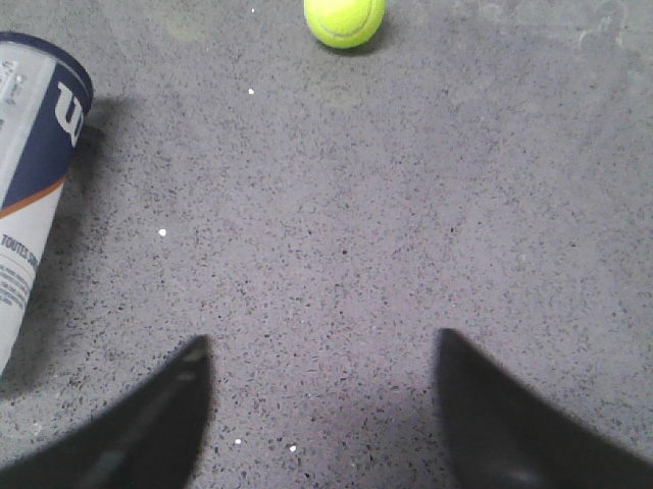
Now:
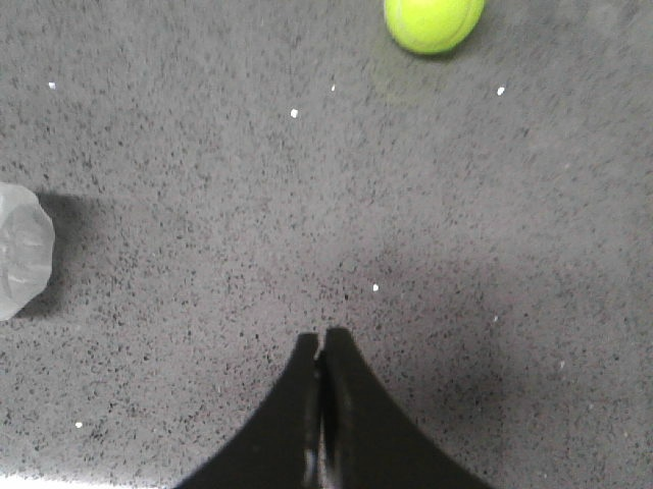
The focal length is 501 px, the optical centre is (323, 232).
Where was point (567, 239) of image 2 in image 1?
[503, 161]
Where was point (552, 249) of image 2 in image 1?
[491, 170]
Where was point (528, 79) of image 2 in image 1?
[439, 57]
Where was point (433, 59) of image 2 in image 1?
[355, 54]
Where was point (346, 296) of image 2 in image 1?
[310, 231]
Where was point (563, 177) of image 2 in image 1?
[487, 118]
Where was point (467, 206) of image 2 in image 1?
[408, 149]
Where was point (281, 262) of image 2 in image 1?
[244, 213]
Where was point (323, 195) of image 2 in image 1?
[277, 158]
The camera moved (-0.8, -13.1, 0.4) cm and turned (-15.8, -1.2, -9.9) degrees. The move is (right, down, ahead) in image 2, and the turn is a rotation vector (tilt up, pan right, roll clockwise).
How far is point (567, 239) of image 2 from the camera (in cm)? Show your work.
Same point in image 1: (503, 161)
Lens distortion: small
Corrected for the turn = (503, 161) rotated by (15.8, 1.2, 9.9) degrees = (552, 47)
Disparity in y = 47 - 239 = -192 px
Pixels from centre = 47 - 232 = -185 px
Depth = (focal length * move down - pixels from centre * move ahead) / disparity = (501 * (-13.1) - (-185) * 0.4) / (-192) = (-6563.1 - (-74)) / (-192) = -6489.1 / (-192) = 33.8 cm
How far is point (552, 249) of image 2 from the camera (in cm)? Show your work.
Same point in image 1: (491, 170)
Lens distortion: small
Corrected for the turn = (491, 170) rotated by (15.8, 1.2, 9.9) degrees = (536, 55)
Disparity in y = 55 - 249 = -194 px
Pixels from centre = 55 - 232 = -177 px
Depth = (focal length * move down - pixels from centre * move ahead) / disparity = (501 * (-13.1) - (-177) * 0.4) / (-194) = (-6563.1 - (-70.8)) / (-194) = -6492.3 / (-194) = 33.5 cm
